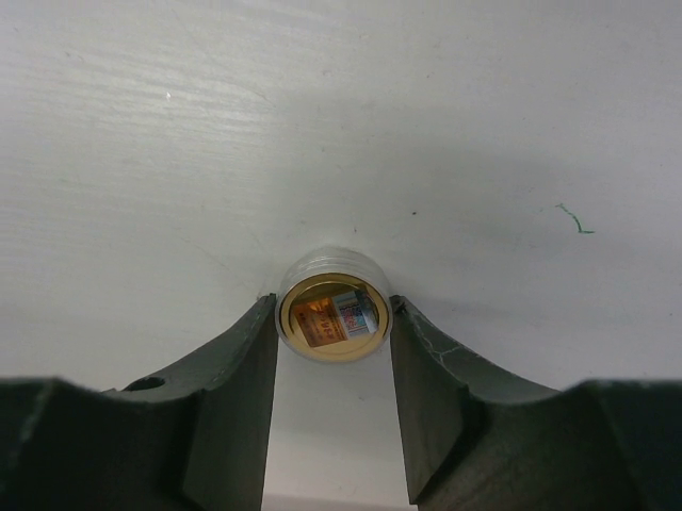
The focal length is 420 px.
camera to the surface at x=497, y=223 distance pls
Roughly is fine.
Approx. 14 centimetres
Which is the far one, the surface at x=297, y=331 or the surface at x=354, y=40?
The surface at x=297, y=331
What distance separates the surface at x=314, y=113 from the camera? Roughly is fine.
Approx. 12 centimetres
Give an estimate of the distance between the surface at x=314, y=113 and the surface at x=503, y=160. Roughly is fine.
Approx. 6 centimetres
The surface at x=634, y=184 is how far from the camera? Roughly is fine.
Approx. 13 centimetres
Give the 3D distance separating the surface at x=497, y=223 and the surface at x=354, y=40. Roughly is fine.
Approx. 7 centimetres
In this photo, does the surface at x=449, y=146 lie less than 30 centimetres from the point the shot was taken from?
Yes
